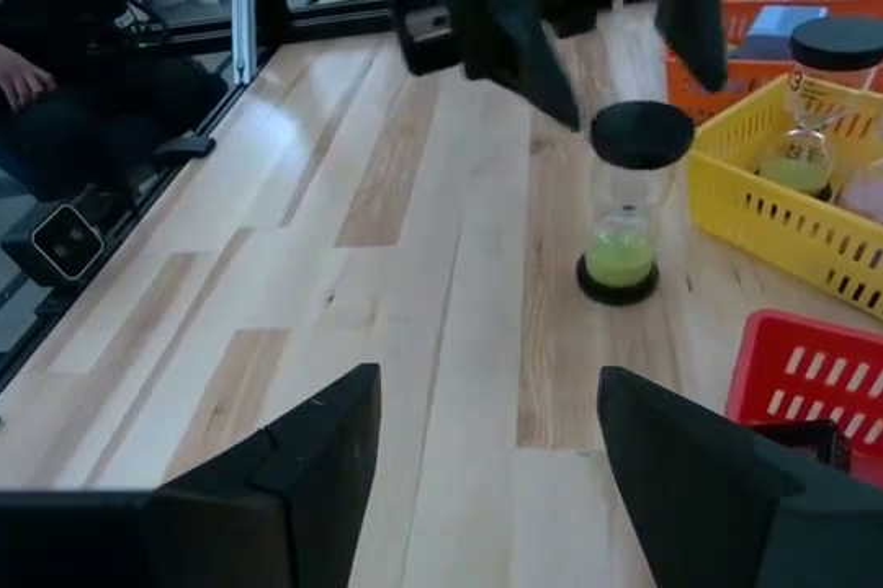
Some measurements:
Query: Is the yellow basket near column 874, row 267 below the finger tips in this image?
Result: No.
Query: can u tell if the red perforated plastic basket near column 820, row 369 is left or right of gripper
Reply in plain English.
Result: It's right for the red perforated plastic basket near column 820, row 369.
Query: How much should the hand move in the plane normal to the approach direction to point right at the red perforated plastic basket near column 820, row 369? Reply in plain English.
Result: The alignment correction needed for the red perforated plastic basket near column 820, row 369 in the gripper's own frame is 140 mm right and 45 mm down.
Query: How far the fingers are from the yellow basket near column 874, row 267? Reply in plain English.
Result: I estimate 239 mm.
